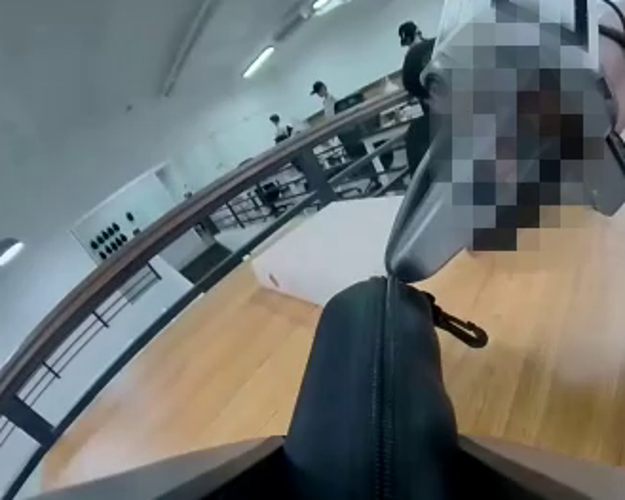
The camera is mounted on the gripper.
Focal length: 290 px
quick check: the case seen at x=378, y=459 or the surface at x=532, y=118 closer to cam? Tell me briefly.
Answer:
The case seen at x=378, y=459 is closest.
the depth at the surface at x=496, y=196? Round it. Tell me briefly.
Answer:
0.1 metres from the camera.
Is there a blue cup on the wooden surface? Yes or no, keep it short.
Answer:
No, no blue cup there.
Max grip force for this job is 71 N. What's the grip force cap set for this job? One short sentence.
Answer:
The grip force cap is 71 N.
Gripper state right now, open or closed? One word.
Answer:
Open
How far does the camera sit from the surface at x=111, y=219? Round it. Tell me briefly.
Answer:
Estimated at 5.0 metres.
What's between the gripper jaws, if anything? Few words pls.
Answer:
A black zippered case
